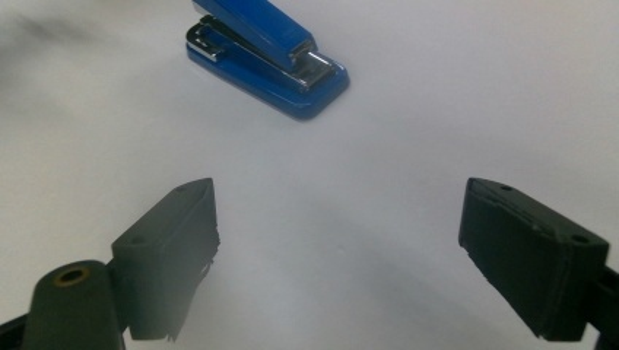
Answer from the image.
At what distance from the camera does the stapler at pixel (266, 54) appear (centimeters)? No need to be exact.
Roughly 20 cm.
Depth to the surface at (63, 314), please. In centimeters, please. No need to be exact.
Roughly 5 cm.
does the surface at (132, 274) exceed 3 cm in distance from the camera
Yes.
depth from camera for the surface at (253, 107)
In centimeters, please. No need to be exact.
Roughly 21 cm.
